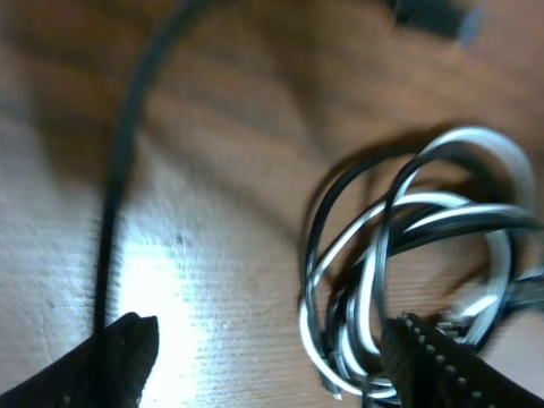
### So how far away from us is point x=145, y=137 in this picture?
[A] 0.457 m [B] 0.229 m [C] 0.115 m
[C] 0.115 m

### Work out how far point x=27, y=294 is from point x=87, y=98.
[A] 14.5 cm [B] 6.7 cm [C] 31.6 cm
[B] 6.7 cm

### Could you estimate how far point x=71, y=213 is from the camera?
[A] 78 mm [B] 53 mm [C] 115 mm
[C] 115 mm

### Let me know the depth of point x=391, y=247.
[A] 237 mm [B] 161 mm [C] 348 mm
[B] 161 mm

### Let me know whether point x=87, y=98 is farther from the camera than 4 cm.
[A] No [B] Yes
[B] Yes

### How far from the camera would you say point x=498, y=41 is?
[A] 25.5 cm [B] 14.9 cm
[B] 14.9 cm

